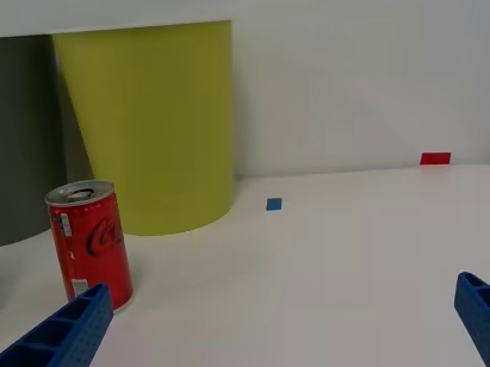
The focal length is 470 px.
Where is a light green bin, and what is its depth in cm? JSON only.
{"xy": [149, 122], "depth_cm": 48.2}
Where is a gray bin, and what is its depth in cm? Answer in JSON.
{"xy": [20, 137], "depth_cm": 51.0}
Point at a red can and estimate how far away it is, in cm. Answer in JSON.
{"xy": [90, 242], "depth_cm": 36.2}
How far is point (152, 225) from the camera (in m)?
0.525
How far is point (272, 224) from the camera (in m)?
0.541
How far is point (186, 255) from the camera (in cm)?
48.2
